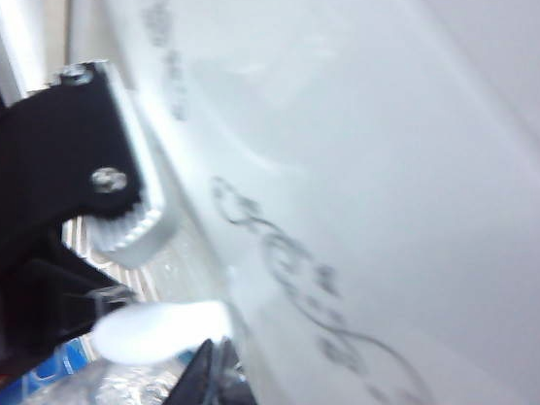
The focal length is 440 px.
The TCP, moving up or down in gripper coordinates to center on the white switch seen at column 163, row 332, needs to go 4.2 cm down.
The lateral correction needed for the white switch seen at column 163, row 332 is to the left.
